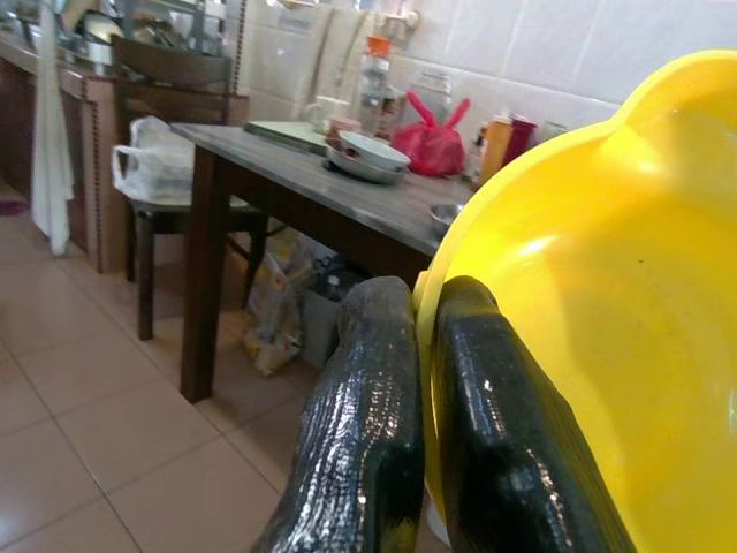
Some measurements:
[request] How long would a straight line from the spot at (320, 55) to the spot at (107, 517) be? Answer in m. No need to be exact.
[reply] 1.37 m
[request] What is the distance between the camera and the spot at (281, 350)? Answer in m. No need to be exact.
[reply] 1.39 m
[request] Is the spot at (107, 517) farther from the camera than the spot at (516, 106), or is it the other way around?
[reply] the spot at (516, 106)
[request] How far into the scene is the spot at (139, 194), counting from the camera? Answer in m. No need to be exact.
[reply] 1.28 m
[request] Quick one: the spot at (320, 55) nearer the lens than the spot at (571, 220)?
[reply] no
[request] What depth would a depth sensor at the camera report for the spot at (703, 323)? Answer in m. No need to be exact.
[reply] 0.14 m
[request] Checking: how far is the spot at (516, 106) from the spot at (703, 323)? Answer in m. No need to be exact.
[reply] 1.18 m
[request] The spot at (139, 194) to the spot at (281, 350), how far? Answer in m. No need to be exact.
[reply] 0.59 m
